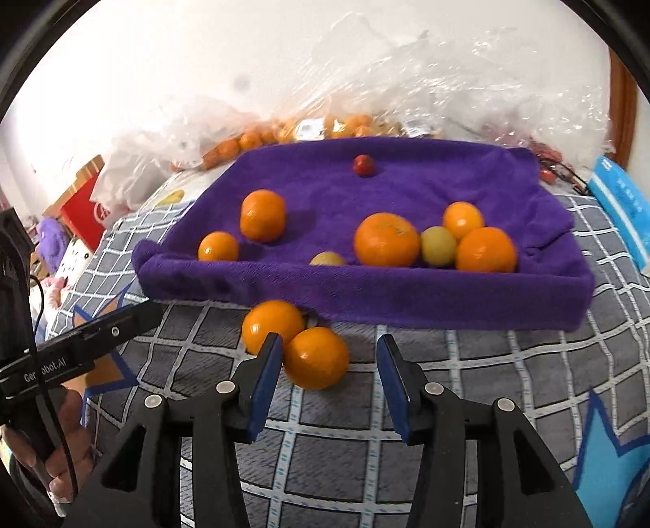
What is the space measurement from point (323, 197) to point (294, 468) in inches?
8.69

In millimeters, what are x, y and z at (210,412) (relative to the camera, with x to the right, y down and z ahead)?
(-36, 41, 61)

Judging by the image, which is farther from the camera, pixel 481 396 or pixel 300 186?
pixel 300 186

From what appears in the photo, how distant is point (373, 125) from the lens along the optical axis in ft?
1.040

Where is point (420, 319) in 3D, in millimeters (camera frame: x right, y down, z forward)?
(51, 24, 132)

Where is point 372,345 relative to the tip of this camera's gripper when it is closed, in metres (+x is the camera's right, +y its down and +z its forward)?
(0.023, 0.002, 0.007)

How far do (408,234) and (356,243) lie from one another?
0.034 m

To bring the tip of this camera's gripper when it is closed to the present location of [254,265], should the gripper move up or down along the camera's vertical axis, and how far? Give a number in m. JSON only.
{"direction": "up", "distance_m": 0.043}

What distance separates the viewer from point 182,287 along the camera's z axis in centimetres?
16.0

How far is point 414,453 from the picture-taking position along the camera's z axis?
9.2 cm

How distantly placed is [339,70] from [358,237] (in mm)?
323

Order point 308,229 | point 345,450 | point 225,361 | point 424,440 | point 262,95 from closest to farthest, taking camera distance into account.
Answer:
point 424,440, point 345,450, point 225,361, point 308,229, point 262,95

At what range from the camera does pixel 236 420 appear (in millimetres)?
65

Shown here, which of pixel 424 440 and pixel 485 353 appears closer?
pixel 424 440

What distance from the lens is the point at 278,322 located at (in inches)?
5.01

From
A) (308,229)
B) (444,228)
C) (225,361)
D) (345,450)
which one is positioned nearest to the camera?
(345,450)

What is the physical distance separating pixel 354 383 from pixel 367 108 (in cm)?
37.4

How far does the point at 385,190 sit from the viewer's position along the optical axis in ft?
0.752

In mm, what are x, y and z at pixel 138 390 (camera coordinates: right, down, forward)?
(-136, 81, 126)

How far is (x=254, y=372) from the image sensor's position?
85 mm

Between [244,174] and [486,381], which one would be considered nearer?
[486,381]

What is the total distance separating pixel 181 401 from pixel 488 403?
14.0 centimetres

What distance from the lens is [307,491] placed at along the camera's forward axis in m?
0.084

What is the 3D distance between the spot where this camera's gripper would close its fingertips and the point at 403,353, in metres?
0.040

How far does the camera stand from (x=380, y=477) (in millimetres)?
87

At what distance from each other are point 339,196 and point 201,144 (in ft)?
0.901

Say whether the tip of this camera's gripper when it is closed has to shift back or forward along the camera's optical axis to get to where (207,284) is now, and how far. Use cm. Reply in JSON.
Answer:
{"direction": "forward", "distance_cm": 2.6}
